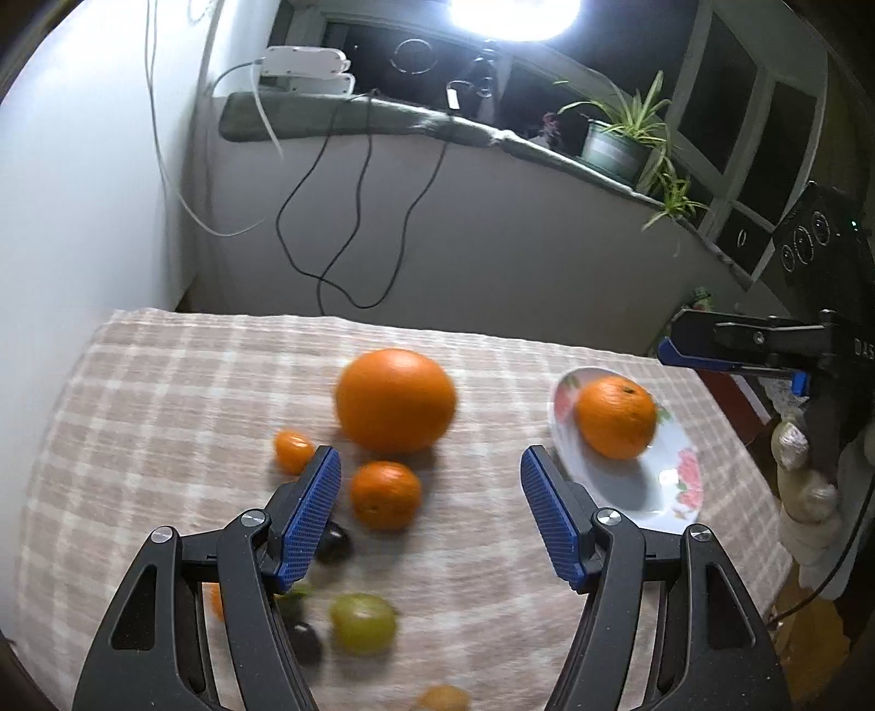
which one is more distant the potted plant near 618,146 or the large orange near 393,396
the potted plant

Am I right that the large orange near 393,396 is wider than 1.1 inches? (Y/N)
Y

Measure how far the large orange near 393,396 and the potted plant near 618,146 are from each other.
about 27.2 inches

